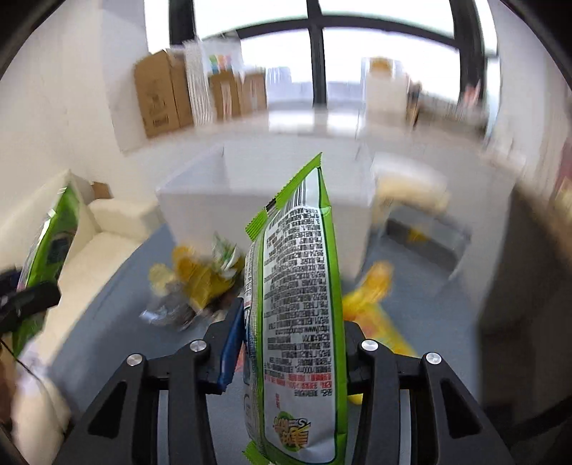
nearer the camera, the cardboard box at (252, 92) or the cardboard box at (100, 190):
The cardboard box at (252, 92)
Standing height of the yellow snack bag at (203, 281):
4.0 centimetres
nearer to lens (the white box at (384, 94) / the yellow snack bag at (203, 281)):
The yellow snack bag
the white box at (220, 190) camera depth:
24.5 centimetres
